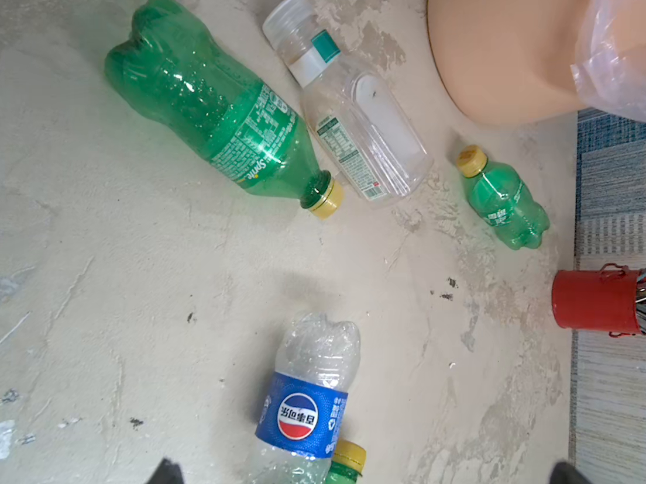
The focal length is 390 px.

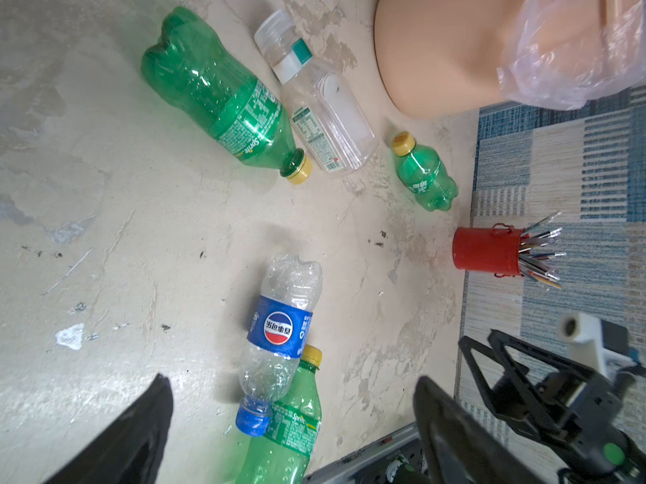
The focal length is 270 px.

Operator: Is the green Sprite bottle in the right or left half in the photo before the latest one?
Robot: left
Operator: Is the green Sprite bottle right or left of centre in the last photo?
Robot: left
